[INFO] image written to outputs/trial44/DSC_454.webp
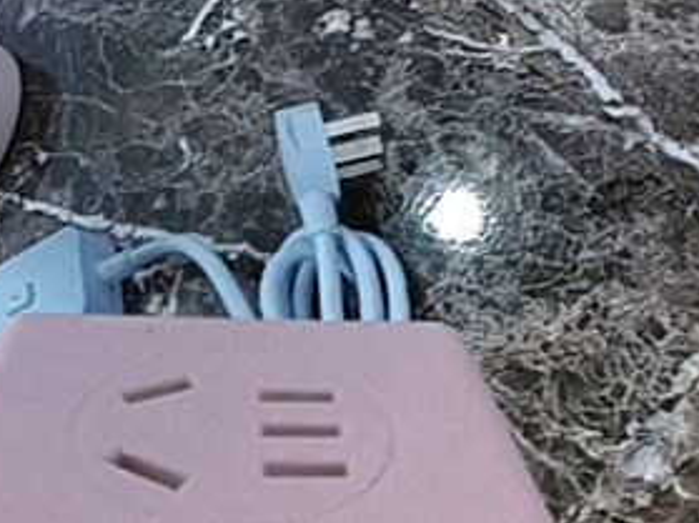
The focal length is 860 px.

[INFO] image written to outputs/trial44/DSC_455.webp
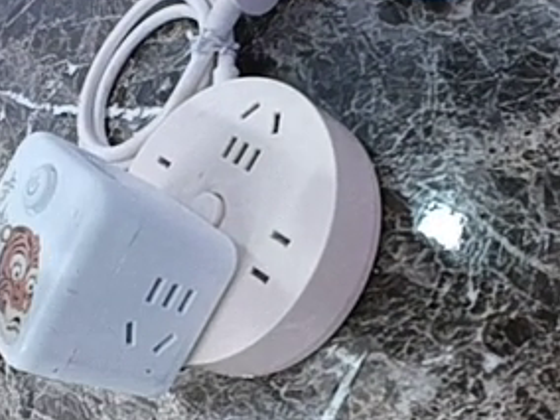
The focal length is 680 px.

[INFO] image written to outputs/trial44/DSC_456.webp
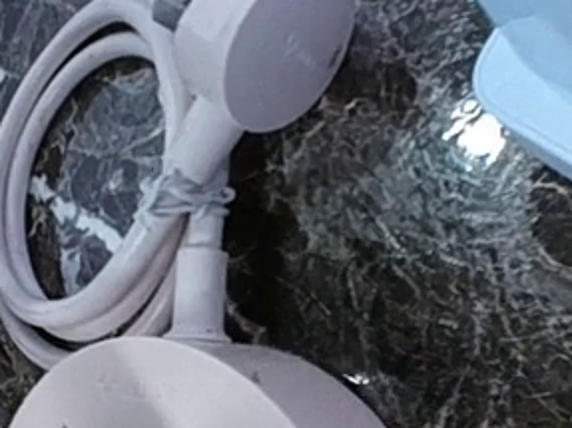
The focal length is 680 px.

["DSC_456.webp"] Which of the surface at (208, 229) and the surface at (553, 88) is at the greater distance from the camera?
The farther one is the surface at (208, 229).
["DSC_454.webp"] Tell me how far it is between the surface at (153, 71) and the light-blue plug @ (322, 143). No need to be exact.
I'd say 0.13 m.
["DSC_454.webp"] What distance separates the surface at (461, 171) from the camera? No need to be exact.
Roughly 0.29 m.
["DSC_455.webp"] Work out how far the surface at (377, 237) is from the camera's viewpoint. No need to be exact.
Its depth is about 0.21 m.
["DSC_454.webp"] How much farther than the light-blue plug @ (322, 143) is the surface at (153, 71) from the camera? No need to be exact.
Roughly 0.10 m.
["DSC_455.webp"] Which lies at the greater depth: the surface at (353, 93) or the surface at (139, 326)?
The surface at (353, 93) is more distant.
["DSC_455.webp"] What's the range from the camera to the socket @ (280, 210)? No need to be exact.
Roughly 0.21 m from the viewpoint.
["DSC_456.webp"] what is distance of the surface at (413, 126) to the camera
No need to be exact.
Roughly 0.13 m.
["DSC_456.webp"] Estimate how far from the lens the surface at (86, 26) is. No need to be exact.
0.19 m.
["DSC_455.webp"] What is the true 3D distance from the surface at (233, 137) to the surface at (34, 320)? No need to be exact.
approx 0.10 m
